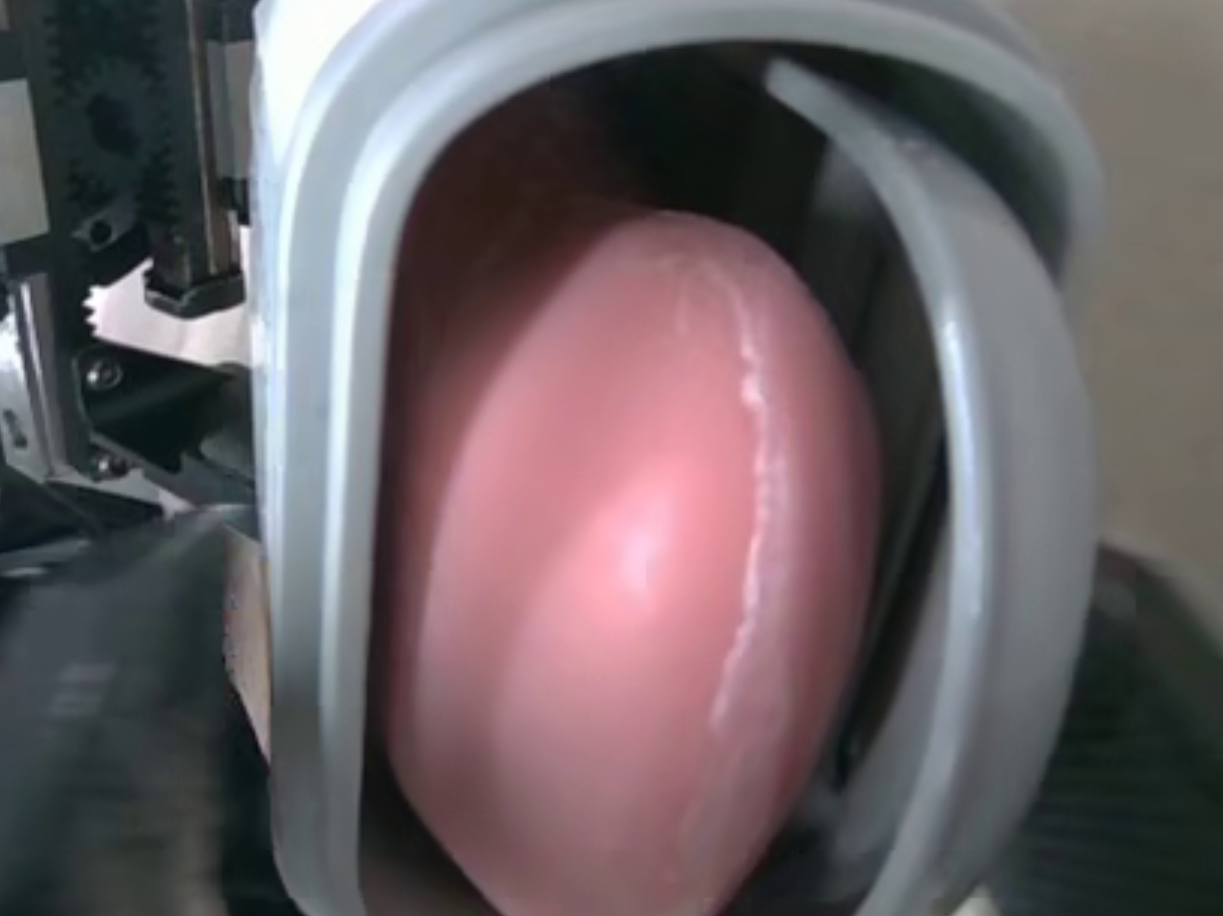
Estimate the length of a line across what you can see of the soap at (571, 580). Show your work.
Real span ≈ 2.6 cm
Opposite edges: (391, 558), (863, 617)
Apparent span = √((863 − 391)² + (617 − 558)²) = 476 px
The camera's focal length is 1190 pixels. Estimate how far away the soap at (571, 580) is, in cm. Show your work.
Depth = focal length × real span ÷ apparent span = 1190 × 2.6 ÷ 476 = 6.5 cm
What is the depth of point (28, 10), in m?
0.14
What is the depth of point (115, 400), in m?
0.17
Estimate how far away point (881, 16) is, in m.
0.07
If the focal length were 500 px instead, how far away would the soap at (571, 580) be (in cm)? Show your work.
Depth = focal length × real span ÷ apparent span = 500 × 2.6 ÷ 476 = 2.7 cm
